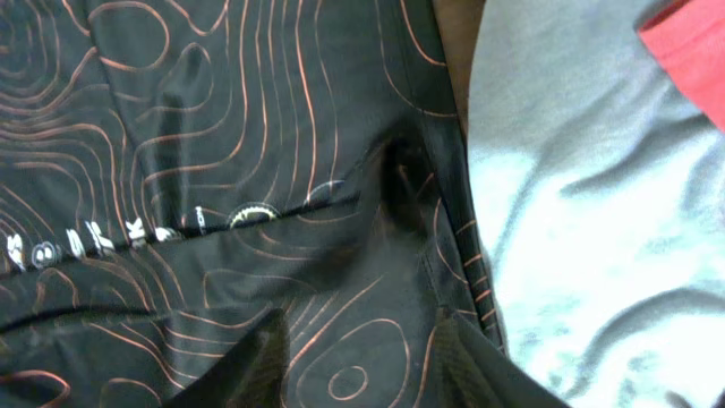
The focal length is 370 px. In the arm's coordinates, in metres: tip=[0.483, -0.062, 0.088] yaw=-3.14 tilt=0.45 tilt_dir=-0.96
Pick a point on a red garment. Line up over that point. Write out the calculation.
Red garment: at (683, 34)
Spot straight below the gripper: (410, 260)
Offset right in the image ≈ 0.102 m
Offset up in the image ≈ 0.097 m
Image right, in the arm's axes = (cos(yaw), sin(yaw)) = (cos(-3.14), sin(-3.14)) = (-1.000, -0.002)
Image up, in the arm's axes = (-sin(yaw), cos(yaw)) = (0.002, -1.000)
Move = offset right × image right + offset up × image up = 0.102 × (-1.000, -0.002) + 0.097 × (0.002, -1.000) = (-0.102, -0.097) m
Target = tip + move = (0.483, -0.062) + (-0.102, -0.097) = (0.381, -0.159) m
Length of the move = √((-0.102)² + (-0.097)²) = 0.141 m
Lined up already (within 0.02 m)? 0.141 ≥ 0.02, so no
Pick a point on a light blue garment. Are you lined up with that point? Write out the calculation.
Light blue garment: at (597, 149)
Spot straight below the gripper: (410, 260)
Offset right in the image ≈ 0.078 m
Offset up in the image ≈ 0.055 m
Image right, in the arm's axes = (cos(yaw), sin(yaw)) = (cos(-3.14), sin(-3.14)) = (-1.000, -0.002)
Image up, in the arm's axes = (-sin(yaw), cos(yaw)) = (0.002, -1.000)
Move = offset right × image right + offset up × image up = 0.078 × (-1.000, -0.002) + 0.055 × (0.002, -1.000) = (-0.078, -0.055) m
Target = tip + move = (0.483, -0.062) + (-0.078, -0.055) = (0.405, -0.117) m
Length of the move = √((-0.078)² + (-0.055)²) = 0.095 m
Lined up (within 0.02 m)? 0.095 ≥ 0.02, so no
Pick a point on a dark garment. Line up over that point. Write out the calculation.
Dark garment: at (245, 271)
Spot straight below the gripper: (410, 260)
Offset right in the image ≈ -0.097 m
Offset up in the image ≈ -0.013 m
Image right, in the arm's axes = (cos(yaw), sin(yaw)) = (cos(-3.14), sin(-3.14)) = (-1.000, -0.002)
Image up, in the arm's axes = (-sin(yaw), cos(yaw)) = (0.002, -1.000)
Move = offset right × image right + offset up × image up = -0.097 × (-1.000, -0.002) + (-0.013) × (0.002, -1.000) = (0.097, 0.013) m
Target = tip + move = (0.483, -0.062) + (0.097, 0.013) = (0.580, -0.049) m
Length of the move = √(0.097² + 0.013²) = 0.098 m
Lined up already (within 0.02 m)? 0.098 ≥ 0.02, so no
